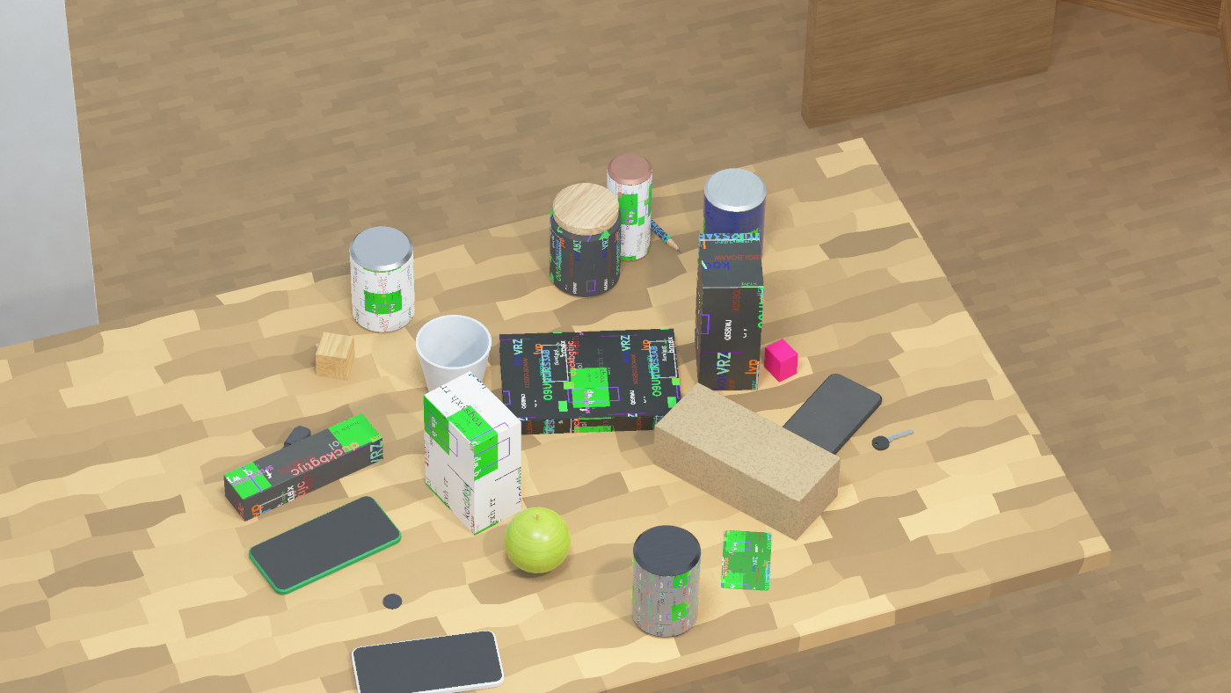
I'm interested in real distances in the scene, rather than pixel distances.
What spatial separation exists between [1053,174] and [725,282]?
1.606 m

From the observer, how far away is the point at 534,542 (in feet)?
14.751

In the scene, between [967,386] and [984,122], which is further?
[984,122]

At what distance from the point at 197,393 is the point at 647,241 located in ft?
1.887

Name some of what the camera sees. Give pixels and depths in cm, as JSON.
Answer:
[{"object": "box", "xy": [746, 461], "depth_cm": 457.8}, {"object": "coin", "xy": [392, 601], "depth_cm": 450.9}]

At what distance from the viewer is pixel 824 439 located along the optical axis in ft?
15.362

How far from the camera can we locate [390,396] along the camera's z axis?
15.518 ft

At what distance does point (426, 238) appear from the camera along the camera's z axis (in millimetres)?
6012

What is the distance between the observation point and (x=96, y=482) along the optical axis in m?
4.628

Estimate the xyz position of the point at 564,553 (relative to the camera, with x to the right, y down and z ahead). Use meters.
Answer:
(-0.057, 0.230, 4.516)

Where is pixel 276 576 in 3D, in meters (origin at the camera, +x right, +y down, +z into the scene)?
(-0.376, 0.255, 4.523)

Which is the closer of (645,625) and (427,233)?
(645,625)

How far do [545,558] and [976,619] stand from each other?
45.95 inches

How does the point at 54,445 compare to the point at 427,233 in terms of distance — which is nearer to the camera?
the point at 54,445

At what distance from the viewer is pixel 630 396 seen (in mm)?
4704

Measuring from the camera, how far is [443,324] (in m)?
4.720

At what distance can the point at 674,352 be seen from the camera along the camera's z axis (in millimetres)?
4755

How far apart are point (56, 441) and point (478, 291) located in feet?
1.771
